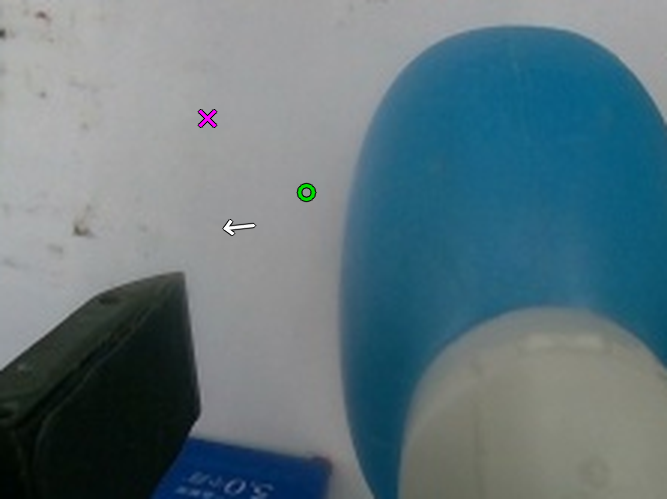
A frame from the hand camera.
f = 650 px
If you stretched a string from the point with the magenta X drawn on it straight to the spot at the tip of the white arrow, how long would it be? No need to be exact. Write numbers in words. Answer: four centimetres
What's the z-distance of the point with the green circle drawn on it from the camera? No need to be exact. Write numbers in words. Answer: twenty-five centimetres
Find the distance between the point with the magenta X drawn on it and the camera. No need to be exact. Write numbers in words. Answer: twenty-five centimetres
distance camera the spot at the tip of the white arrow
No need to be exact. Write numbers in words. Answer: twenty-six centimetres
